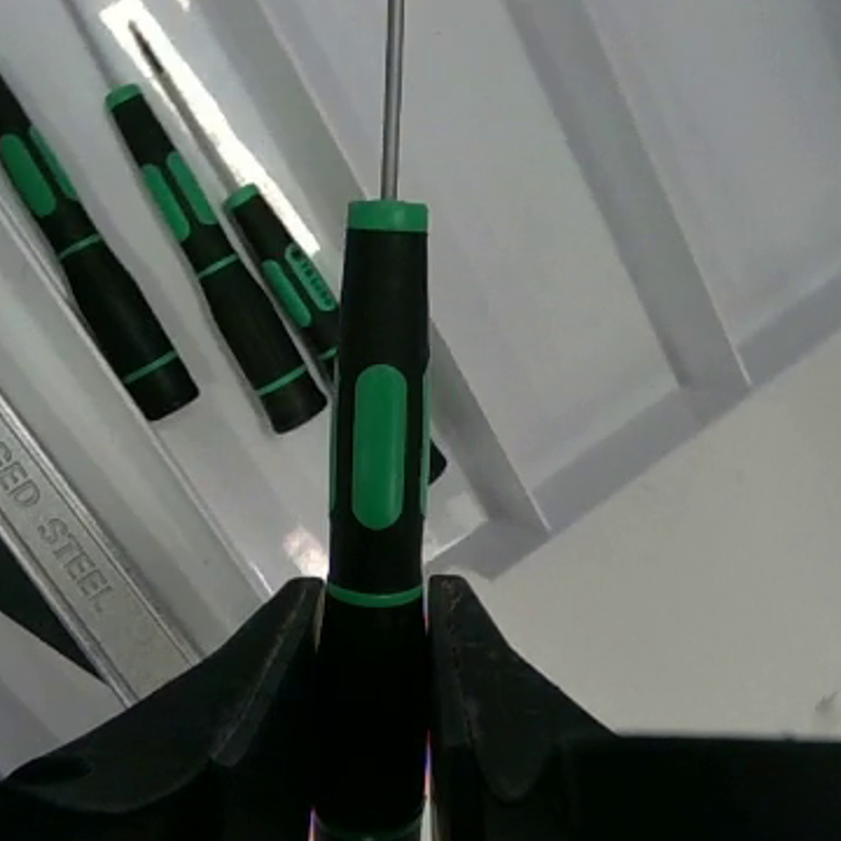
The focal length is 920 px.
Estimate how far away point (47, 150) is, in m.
0.228
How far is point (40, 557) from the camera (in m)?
0.248
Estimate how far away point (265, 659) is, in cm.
10.4
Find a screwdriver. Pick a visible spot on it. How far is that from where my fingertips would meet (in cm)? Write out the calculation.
Where the fingertips would meet: pixel (370, 595), depth ≈ 14.9 cm
Screwdriver: pixel (374, 638), depth ≈ 12.1 cm
Ahead = object depth - fingertip depth = 12.1 - 14.9 = -2.8 cm
Right of the fingertips ≈ 0.2 cm
Down from the fingertips ≈ 0.3 cm
Straight-line distance = sqrt(ahead^2 + right^2 + down^2) = sqrt((-2.8)^2 + 0.2^2 + 0.3^2) = 2.8 cm
